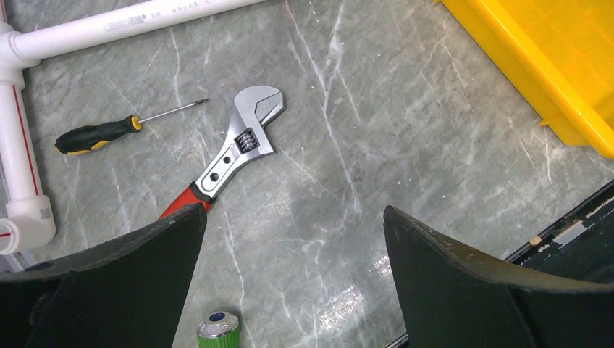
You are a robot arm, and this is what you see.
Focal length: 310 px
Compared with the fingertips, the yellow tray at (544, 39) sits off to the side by 23 centimetres right.
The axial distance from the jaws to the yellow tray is 20 centimetres.
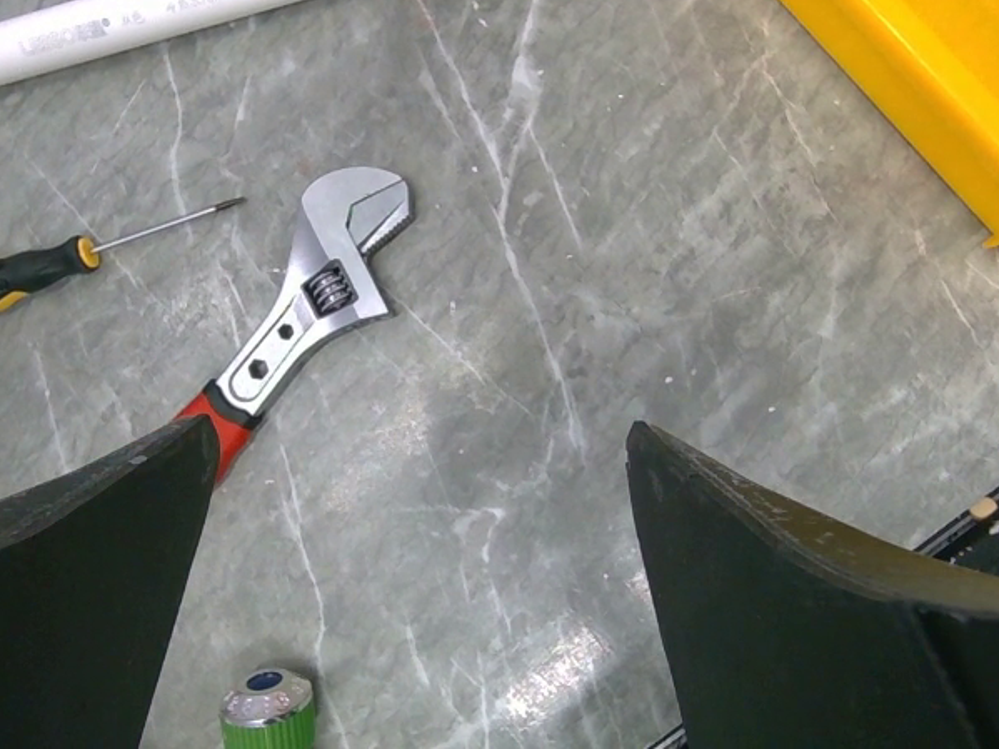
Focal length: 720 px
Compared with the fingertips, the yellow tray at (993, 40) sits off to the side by 23 centimetres right.
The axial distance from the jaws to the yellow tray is 21 centimetres.
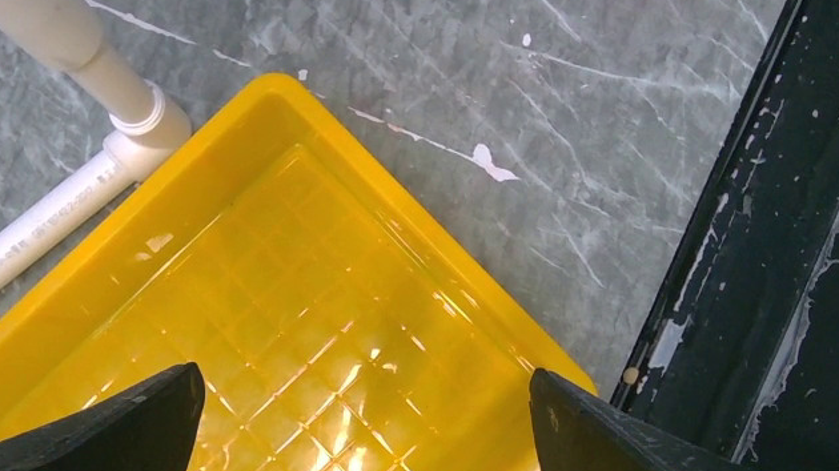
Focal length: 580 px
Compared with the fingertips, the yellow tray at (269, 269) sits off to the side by 7 centimetres left.
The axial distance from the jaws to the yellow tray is 16 centimetres.
